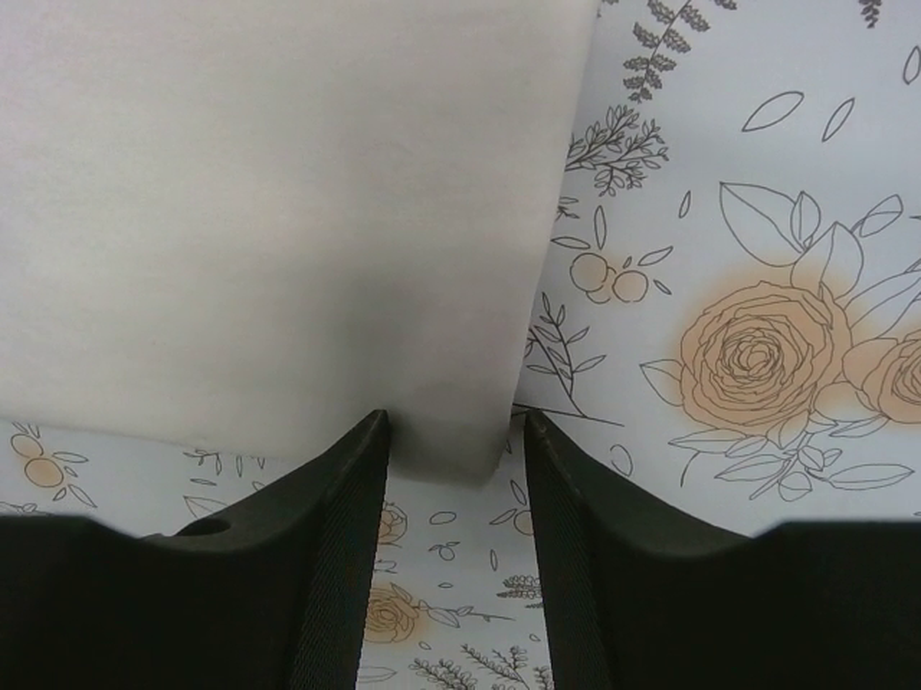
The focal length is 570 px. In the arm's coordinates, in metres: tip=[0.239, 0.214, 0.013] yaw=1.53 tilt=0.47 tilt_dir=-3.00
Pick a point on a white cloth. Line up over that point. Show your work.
White cloth: pixel (277, 207)
Where the gripper would land: (455, 424)
Offset right in the image ≈ -0.039 m
Offset up in the image ≈ 0.056 m
Image right, in the arm's axes = (cos(yaw), sin(yaw)) = (cos(1.53), sin(1.53)) = (0.041, 0.999)
Image up, in the arm's axes = (-sin(yaw), cos(yaw)) = (-0.999, 0.041)
Move = offset right × image right + offset up × image up = -0.039 × (0.041, 0.999) + 0.056 × (-0.999, 0.041) = (-0.058, -0.037) m
Target = tip + move = (0.239, 0.214) + (-0.058, -0.037) = (0.181, 0.177) m
Length of the move = √((-0.058)² + (-0.037)²) = 0.069 m
Lined up before the move (within 0.02 m)? 0.069 ≥ 0.02, so no
